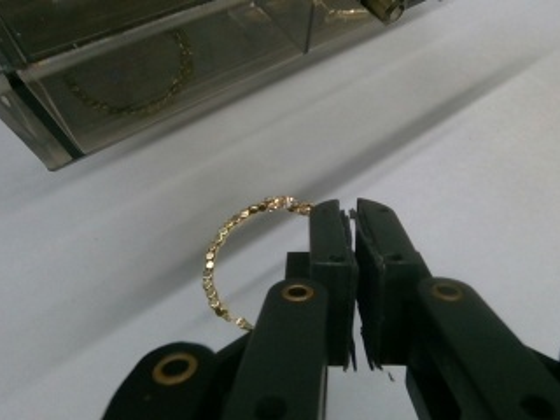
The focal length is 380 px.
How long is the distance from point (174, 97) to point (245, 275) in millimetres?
81

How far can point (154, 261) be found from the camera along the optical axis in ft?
0.527

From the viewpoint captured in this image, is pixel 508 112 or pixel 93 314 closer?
pixel 93 314

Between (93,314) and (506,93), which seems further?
(506,93)

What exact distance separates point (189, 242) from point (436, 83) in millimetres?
161

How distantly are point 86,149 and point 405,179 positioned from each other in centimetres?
13.7

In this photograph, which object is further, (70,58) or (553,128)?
(553,128)

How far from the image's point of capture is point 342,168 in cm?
18.3

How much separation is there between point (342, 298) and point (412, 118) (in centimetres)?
15.1

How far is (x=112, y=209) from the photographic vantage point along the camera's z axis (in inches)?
6.71

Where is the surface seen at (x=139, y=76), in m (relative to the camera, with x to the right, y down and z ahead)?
(-0.032, -0.031, 0.090)

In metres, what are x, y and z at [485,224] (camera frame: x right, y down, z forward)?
(0.097, 0.007, 0.172)

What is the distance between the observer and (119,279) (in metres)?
0.157

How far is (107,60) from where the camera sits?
0.269 feet

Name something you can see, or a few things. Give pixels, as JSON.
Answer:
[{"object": "gold bead bracelet", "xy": [238, 254]}]

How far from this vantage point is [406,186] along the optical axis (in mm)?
180

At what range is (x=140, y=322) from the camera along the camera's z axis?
15.0cm

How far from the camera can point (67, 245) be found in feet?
0.534
